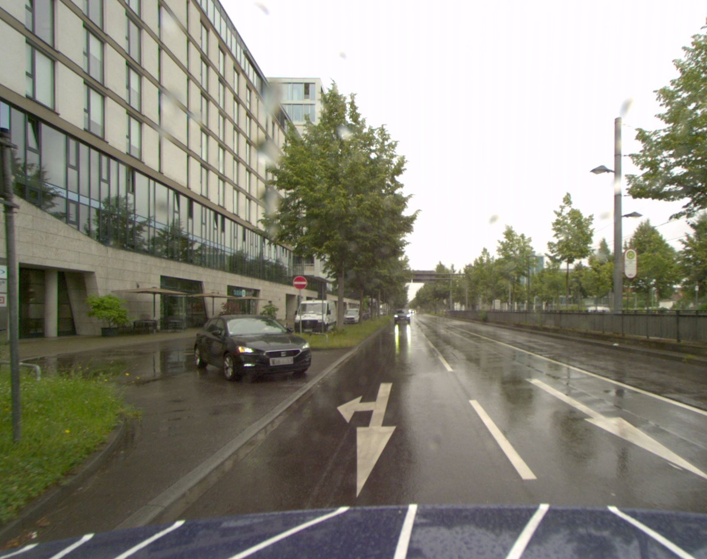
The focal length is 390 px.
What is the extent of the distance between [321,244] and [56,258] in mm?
12169

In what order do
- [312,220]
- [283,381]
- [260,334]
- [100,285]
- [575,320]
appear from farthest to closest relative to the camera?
1. [100,285]
2. [312,220]
3. [575,320]
4. [260,334]
5. [283,381]

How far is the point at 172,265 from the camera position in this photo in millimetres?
29697

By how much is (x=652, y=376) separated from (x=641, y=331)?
152 centimetres

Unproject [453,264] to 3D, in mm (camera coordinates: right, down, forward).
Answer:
(20862, -2927, 77618)

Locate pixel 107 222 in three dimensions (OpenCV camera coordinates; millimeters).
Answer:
(-13237, -3022, 24241)

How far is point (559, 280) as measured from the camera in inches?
1798

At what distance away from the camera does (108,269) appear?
2392 centimetres

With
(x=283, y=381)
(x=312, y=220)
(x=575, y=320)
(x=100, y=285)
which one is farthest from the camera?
(x=100, y=285)

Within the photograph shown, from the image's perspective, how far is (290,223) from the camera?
20.3 metres

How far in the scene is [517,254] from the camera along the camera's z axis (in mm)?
27983

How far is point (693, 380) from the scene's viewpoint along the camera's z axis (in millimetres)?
8729

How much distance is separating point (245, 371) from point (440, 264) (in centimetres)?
7276

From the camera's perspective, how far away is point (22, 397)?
242 inches

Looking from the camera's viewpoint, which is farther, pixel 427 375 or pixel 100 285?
pixel 100 285

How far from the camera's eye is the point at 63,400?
20.5 feet

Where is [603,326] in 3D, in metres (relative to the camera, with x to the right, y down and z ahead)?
(9.95, 1.85, 13.98)

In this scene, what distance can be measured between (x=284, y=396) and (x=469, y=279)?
43.6 metres

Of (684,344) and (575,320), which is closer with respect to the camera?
(684,344)

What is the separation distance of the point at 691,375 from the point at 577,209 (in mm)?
12382

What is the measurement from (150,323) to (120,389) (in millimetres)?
20299

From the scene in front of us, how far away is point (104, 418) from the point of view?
5.83 metres

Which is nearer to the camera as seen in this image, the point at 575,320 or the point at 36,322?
the point at 575,320
